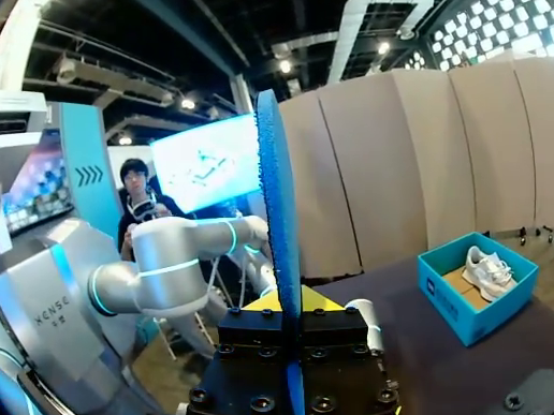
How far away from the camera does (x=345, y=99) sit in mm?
1676

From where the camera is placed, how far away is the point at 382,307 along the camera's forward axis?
70.1 cm

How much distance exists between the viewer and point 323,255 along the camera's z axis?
2.168 metres

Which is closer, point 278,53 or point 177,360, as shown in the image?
point 177,360

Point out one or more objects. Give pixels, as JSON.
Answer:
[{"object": "insole", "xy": [278, 209]}]

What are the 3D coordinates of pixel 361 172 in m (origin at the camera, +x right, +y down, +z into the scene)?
(0.708, -0.300, 1.799)

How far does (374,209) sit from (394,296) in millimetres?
1229

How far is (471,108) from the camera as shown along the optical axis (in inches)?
55.55

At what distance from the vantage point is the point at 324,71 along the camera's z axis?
5.363 metres

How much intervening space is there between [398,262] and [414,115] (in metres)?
1.295

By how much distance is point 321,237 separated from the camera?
6.948 feet

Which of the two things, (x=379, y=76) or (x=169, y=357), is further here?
(x=169, y=357)

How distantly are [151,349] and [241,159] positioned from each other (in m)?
2.190

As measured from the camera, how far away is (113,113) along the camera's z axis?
4.136 meters

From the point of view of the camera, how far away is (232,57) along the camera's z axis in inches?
164.45

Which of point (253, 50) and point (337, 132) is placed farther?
point (253, 50)

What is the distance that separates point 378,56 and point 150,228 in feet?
21.972

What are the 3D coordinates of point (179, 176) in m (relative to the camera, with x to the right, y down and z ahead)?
(-0.789, -0.247, 1.701)
